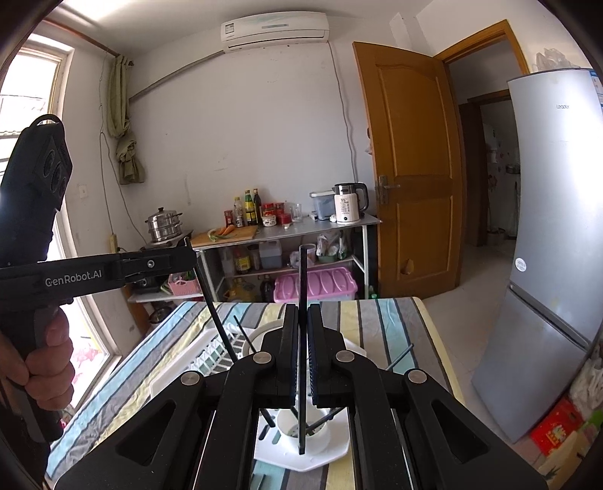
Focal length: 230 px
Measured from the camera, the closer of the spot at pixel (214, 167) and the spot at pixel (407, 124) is the spot at pixel (407, 124).
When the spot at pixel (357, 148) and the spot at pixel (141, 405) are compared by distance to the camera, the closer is the spot at pixel (141, 405).
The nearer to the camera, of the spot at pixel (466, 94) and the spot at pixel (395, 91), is the spot at pixel (395, 91).
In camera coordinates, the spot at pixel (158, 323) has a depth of 143 cm.
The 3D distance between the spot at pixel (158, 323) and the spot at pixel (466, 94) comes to 413 cm.
